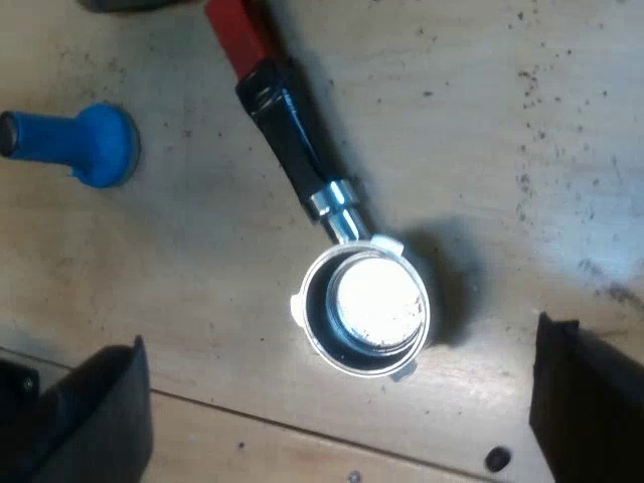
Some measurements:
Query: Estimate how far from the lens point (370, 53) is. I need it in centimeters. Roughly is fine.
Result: 30 cm.
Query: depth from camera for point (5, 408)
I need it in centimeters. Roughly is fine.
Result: 40 cm.
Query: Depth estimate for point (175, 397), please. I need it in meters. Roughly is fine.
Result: 0.37 m.
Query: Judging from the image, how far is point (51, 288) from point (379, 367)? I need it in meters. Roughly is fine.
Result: 0.27 m.
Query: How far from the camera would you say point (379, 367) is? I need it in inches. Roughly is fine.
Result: 10 in.
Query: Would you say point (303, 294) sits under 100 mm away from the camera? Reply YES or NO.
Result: NO.
